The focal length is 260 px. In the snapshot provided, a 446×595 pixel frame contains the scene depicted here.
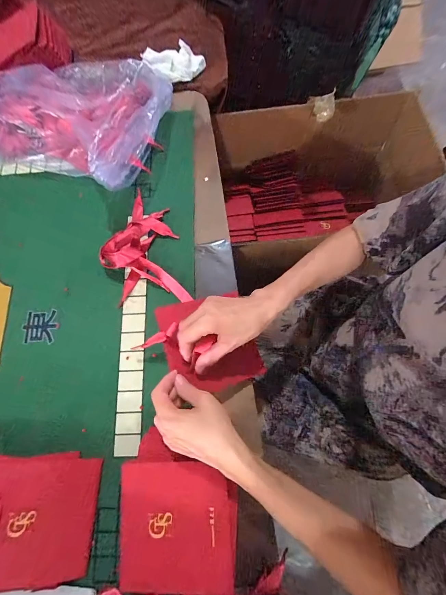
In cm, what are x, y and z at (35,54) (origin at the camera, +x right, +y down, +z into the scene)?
(-35.3, -45.7, 49.8)

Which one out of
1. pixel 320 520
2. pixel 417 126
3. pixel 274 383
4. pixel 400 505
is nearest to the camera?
pixel 320 520

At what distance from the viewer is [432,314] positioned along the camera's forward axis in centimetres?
28.0

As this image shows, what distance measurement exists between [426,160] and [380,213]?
610 mm

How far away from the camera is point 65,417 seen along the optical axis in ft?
1.347

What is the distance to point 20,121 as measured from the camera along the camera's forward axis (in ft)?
1.656

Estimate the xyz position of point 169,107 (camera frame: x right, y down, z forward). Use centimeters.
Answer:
(-10.5, -37.0, 51.3)

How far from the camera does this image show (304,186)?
80.9 centimetres

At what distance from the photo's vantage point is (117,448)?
398mm

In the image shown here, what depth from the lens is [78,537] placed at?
35.2 centimetres

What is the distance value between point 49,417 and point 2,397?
0.087m

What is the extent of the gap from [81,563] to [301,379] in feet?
1.408

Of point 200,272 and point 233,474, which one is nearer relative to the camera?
point 233,474

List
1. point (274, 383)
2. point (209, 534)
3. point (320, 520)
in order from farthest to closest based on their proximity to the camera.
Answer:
point (274, 383), point (209, 534), point (320, 520)

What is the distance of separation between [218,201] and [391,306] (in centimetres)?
33.5

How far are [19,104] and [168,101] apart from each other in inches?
11.14

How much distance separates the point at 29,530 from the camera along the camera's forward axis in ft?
1.129

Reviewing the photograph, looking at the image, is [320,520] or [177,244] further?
[177,244]

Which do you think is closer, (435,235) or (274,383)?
(435,235)

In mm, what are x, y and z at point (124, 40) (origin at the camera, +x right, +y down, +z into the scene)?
(-226, -589, 606)

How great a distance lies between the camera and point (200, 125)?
0.516 m

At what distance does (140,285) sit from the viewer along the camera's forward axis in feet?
1.510
